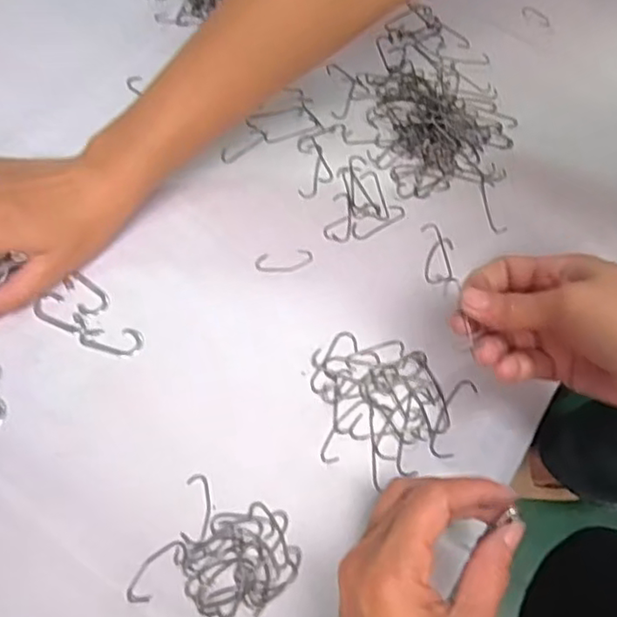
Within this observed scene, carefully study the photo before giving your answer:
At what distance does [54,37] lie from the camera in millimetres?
490

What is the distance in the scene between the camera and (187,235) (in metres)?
0.416

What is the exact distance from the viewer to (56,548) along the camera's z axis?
1.067 ft

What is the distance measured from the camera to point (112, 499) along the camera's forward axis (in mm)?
337

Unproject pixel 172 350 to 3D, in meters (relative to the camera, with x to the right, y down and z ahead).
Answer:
(-0.082, 0.026, 0.378)

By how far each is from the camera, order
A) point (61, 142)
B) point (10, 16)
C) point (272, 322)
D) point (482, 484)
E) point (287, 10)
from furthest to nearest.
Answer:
point (10, 16) → point (61, 142) → point (272, 322) → point (287, 10) → point (482, 484)

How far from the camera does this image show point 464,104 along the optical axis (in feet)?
1.574

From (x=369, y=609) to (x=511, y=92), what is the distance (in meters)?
0.399

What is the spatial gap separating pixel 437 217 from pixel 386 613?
0.870 ft

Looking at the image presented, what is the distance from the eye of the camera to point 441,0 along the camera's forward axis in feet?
1.737

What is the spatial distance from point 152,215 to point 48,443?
16.1cm

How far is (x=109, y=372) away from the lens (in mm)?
369

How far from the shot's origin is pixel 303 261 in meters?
0.410

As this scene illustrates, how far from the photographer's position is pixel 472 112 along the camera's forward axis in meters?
0.471

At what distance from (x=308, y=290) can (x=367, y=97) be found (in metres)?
0.173

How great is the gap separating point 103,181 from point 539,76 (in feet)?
1.150

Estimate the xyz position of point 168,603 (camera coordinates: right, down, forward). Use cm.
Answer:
(-7.0, 14.8, 31.5)

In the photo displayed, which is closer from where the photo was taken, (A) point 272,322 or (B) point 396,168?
(A) point 272,322

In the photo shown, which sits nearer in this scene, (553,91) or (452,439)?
(452,439)

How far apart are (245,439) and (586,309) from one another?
19.2cm

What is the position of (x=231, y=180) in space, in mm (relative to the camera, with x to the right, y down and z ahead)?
(-54, -89, 435)

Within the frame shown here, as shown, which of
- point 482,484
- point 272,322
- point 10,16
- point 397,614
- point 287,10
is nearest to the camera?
point 397,614

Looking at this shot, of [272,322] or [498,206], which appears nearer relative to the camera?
[272,322]
